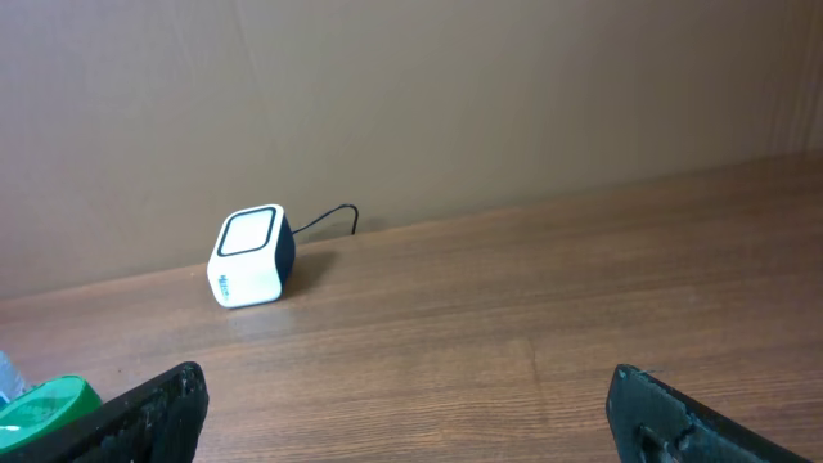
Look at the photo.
Seen from the gripper's frame, the fingertips reach the green-lidded jar by moving 24.5 cm to the left, 16.0 cm down and 14.5 cm forward.
